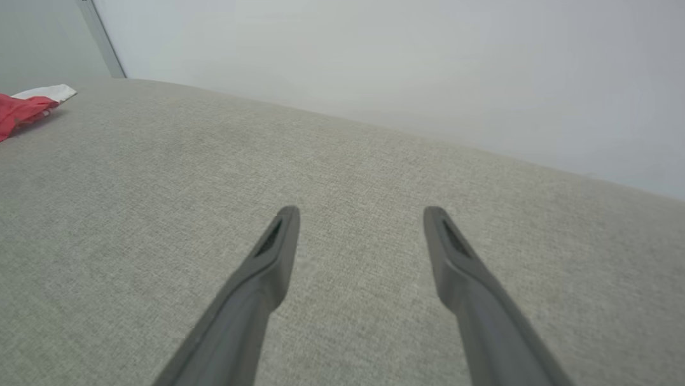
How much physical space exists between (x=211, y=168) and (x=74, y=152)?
5.73 inches

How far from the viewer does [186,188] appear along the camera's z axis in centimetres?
24.3

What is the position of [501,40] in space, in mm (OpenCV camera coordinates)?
(200, -192, 379)

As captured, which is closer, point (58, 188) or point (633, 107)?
point (58, 188)

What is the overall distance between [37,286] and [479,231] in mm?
268

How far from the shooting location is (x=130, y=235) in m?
0.204

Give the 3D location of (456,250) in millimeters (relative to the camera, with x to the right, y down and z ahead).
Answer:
(31, 16, 84)

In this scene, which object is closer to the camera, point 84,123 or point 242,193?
point 242,193

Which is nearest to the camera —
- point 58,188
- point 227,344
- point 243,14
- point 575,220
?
point 227,344

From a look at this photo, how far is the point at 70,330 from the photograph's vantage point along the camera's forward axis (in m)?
0.155

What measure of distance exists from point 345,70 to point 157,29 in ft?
1.502

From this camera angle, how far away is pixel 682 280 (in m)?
0.167

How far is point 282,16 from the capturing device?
508 millimetres

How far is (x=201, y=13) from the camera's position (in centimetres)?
58.7

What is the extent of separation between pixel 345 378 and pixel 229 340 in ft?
0.294

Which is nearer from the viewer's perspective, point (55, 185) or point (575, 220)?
point (575, 220)

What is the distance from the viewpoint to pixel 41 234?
0.679 feet

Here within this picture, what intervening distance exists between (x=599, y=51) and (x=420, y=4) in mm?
222

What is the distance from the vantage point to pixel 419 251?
0.187 meters

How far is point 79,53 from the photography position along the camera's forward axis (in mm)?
744

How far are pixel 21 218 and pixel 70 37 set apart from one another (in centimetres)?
74.2

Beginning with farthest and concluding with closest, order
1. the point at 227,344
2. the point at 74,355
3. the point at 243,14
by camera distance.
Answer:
1. the point at 243,14
2. the point at 74,355
3. the point at 227,344

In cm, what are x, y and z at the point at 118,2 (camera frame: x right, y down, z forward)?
(-49.4, -41.9, 68.4)
